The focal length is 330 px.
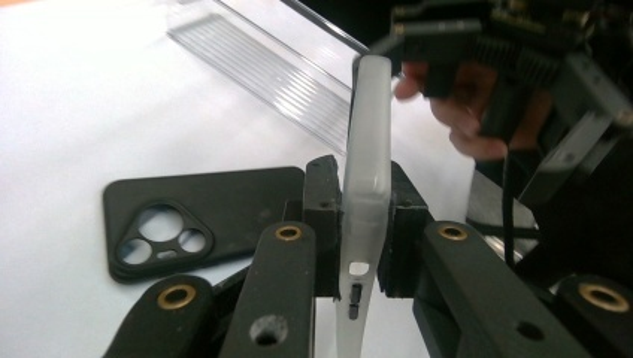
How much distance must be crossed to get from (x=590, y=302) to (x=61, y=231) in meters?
0.263

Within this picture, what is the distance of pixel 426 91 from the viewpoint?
213mm

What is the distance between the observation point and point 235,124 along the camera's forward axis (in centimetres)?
32.4

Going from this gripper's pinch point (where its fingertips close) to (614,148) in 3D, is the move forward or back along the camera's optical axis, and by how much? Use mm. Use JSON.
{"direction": "forward", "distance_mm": 20}

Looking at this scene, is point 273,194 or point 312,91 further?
point 312,91

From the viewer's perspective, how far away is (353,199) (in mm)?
79

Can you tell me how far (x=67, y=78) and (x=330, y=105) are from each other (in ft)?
0.866

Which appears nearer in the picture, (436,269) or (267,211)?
(436,269)

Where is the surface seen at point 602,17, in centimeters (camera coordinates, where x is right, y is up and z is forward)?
(14.3, 8.1, 16.2)

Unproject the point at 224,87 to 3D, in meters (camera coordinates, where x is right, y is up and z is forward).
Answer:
(-0.099, 0.099, 0.349)

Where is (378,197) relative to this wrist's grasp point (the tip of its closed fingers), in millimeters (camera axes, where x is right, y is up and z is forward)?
(5, -2, -34)

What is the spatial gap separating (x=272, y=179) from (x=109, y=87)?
170 millimetres

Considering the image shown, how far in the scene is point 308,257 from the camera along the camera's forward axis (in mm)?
66

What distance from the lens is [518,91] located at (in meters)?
0.184

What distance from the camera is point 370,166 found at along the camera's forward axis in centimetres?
8.3

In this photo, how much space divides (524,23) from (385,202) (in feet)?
0.513

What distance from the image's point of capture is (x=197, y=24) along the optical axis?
1.273ft

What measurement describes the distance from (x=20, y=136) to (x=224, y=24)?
266 mm

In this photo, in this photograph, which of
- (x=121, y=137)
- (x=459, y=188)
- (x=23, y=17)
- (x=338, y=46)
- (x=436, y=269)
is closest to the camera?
(x=436, y=269)

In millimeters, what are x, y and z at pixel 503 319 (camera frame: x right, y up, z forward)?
(28, -21, 48)

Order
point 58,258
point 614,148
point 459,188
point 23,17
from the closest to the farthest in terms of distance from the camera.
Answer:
point 614,148 → point 58,258 → point 23,17 → point 459,188

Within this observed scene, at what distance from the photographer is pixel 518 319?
0.048m

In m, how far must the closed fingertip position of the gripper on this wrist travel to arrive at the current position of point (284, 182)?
0.183

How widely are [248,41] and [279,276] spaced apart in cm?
41.2

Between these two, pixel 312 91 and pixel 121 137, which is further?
pixel 312 91

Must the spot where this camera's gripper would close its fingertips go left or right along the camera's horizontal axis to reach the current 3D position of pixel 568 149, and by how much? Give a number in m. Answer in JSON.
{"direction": "right", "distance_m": 0.087}

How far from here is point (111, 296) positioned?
199 millimetres
